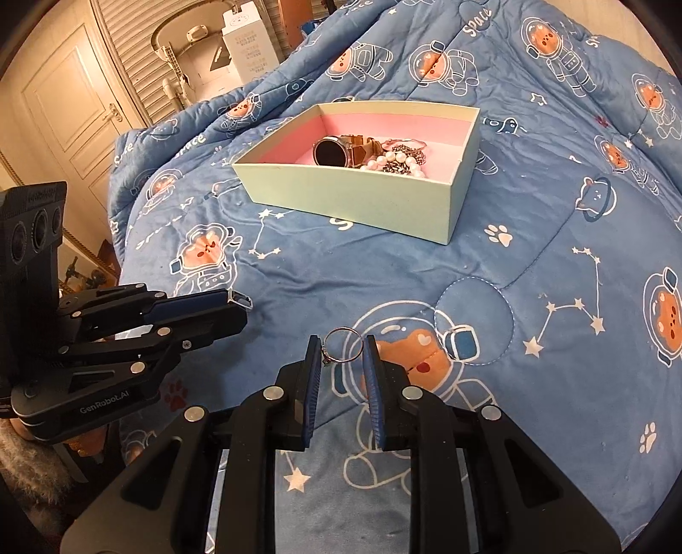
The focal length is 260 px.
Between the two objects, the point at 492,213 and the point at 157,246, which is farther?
the point at 157,246

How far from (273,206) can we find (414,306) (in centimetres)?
16.6

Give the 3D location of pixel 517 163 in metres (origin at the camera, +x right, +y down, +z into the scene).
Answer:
(0.176, -0.111, 0.200)

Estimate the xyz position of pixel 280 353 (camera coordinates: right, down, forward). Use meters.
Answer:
(-0.035, 0.046, 0.147)

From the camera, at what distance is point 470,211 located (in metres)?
0.18

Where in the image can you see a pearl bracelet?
(394, 164)

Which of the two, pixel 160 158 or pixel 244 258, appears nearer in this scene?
pixel 244 258

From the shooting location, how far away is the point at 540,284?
0.435 feet

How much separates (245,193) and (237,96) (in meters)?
0.29

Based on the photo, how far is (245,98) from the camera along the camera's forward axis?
0.40 meters

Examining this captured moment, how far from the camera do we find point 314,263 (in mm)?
180

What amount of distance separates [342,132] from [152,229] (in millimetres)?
279

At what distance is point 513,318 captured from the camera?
127 mm

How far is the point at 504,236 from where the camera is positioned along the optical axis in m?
0.16

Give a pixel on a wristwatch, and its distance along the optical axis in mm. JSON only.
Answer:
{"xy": [330, 152], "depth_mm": 231}

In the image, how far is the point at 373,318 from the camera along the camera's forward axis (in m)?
0.15

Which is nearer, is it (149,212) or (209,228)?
(209,228)

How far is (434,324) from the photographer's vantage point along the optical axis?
0.14 m

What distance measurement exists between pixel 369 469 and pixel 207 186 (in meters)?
0.35
